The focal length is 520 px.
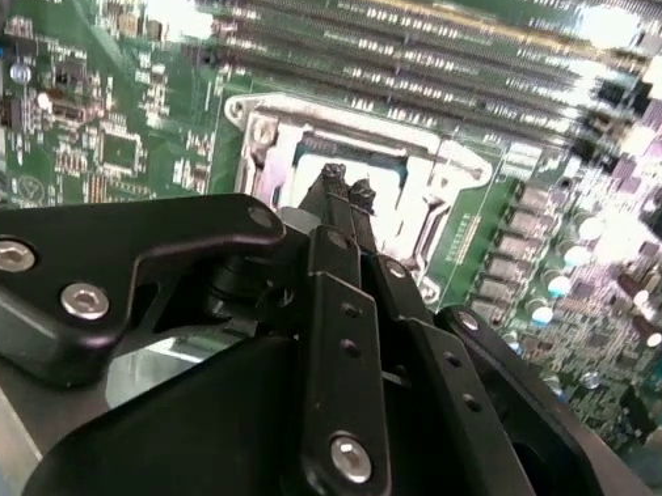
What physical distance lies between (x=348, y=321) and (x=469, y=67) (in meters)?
0.126

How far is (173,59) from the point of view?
0.618 ft

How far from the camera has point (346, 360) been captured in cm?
7.9

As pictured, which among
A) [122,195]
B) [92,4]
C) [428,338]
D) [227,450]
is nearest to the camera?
[227,450]

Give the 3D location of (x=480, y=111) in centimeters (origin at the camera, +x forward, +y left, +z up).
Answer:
(18.7, -5.3, 4.8)

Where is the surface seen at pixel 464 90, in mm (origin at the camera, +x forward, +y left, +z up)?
(184, -46, 55)

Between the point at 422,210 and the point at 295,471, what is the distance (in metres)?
0.153

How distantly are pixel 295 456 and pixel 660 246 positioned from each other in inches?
7.75

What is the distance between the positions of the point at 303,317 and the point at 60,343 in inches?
1.56

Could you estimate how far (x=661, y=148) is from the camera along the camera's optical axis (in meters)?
0.190

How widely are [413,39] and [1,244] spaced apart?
14.8cm

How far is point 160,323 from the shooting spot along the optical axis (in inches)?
3.87

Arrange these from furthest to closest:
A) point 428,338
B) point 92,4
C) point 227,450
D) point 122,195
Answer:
point 122,195
point 92,4
point 428,338
point 227,450

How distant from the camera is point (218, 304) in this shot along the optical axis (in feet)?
0.349

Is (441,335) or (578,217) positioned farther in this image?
(578,217)

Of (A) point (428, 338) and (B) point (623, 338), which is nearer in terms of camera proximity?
(A) point (428, 338)

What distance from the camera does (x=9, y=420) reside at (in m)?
0.063

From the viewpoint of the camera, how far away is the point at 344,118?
0.192 metres

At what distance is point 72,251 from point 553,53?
0.165 metres

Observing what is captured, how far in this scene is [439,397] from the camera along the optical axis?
0.274 ft

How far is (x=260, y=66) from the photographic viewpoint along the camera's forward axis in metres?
0.185

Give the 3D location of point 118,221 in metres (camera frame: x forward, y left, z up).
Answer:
(0.087, 0.036, 0.005)

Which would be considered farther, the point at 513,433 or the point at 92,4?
the point at 92,4
